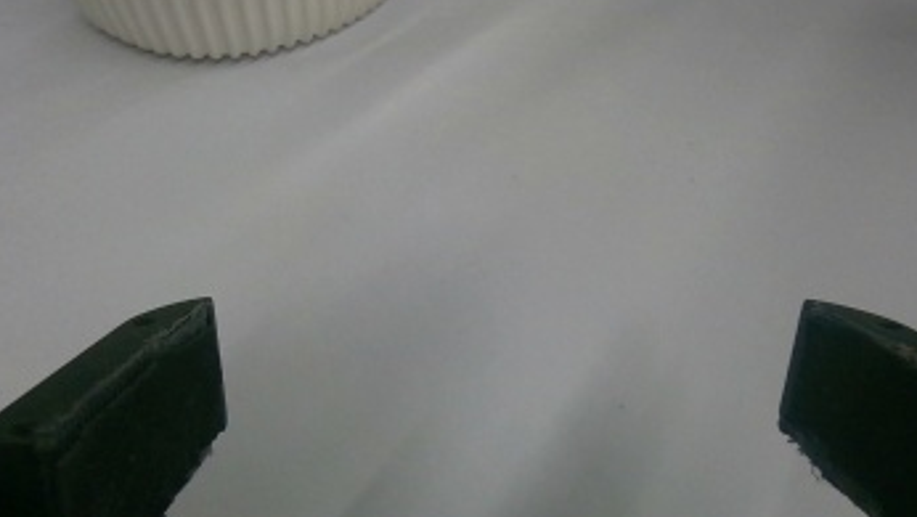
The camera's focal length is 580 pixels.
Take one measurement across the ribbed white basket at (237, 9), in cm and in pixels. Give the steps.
Real size ≈ 11.3 cm
Edges: (80, 11), (369, 11)
Apparent size = 369 - 80 = 289 px
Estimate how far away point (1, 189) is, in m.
0.181
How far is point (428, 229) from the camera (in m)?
0.180
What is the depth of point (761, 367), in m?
0.156
